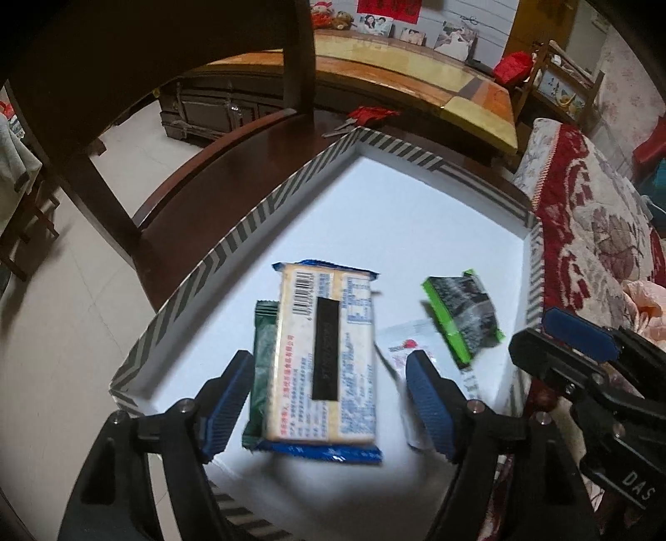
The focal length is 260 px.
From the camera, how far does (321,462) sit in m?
0.13

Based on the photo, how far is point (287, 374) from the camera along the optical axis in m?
0.12

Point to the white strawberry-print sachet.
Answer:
[410,345]

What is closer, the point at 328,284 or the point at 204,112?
the point at 328,284

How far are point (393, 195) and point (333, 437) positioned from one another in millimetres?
218

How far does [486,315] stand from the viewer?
144mm

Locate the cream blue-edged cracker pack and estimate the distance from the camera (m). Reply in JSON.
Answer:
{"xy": [325, 357], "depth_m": 0.133}

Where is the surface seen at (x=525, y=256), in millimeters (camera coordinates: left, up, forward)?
(-203, 32, 207)

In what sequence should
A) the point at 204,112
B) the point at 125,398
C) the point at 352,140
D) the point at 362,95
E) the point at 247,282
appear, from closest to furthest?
1. the point at 125,398
2. the point at 247,282
3. the point at 352,140
4. the point at 362,95
5. the point at 204,112

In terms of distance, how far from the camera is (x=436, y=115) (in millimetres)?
384

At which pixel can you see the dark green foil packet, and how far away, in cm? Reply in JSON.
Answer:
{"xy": [262, 354], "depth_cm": 15.1}

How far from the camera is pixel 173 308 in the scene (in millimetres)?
141

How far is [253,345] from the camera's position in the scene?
161 millimetres

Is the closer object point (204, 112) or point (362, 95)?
point (362, 95)

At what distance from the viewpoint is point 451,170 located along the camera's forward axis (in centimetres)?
22.2

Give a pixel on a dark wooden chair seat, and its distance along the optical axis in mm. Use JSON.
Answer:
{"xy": [200, 183], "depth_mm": 246}

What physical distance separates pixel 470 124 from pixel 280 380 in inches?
20.02

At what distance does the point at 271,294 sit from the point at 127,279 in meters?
0.79

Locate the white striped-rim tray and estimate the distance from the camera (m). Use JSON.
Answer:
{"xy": [233, 246], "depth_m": 0.171}

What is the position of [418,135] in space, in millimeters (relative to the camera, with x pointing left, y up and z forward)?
(-187, 320, 447)

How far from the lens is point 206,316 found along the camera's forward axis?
0.17m

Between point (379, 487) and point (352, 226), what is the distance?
7.92 inches
